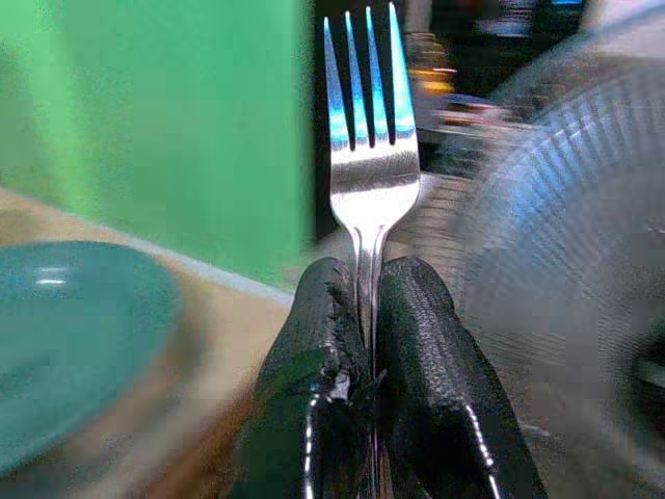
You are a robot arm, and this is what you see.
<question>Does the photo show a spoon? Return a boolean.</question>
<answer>False</answer>
<question>Tell me if the point at [623, 147] is nearer to the camera than 0.1 m. Return a boolean.</question>
<answer>False</answer>
<question>Work out how far the point at [353, 216] is from the camera's viewpoint.</question>
<answer>~0.096 m.</answer>
<question>Find a fork. Give the pixel, then the depth in m.</question>
<answer>[361, 116], 0.118 m</answer>
